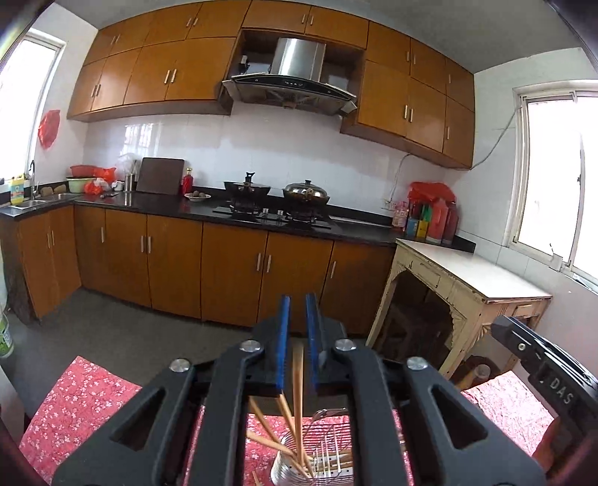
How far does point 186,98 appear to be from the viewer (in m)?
1.14

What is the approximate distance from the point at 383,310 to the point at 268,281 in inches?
29.13

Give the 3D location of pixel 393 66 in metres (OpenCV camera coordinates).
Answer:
(0.675, -1.257, 1.179)

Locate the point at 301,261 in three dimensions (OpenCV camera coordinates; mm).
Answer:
(15, 104, 1297)

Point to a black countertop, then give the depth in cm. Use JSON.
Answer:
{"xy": [157, 204], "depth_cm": 125.2}

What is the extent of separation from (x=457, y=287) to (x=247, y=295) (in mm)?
1109

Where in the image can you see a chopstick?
[297, 377]

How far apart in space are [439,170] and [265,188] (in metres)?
1.61

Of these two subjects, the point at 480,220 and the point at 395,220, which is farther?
the point at 395,220

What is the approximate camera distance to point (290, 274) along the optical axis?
4.307 ft

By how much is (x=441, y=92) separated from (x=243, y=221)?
5.790 feet

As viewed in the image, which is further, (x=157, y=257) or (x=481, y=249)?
(x=481, y=249)

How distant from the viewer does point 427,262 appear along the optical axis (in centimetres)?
95.5

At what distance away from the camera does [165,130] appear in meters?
1.50

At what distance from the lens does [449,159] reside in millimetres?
1445

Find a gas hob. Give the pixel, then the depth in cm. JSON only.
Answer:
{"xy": [273, 216], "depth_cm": 137.8}

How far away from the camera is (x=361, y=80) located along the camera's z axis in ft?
3.98

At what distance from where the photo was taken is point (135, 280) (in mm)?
1232

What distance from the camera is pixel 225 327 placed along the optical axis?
140.7 centimetres

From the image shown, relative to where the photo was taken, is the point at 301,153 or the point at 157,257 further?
the point at 301,153
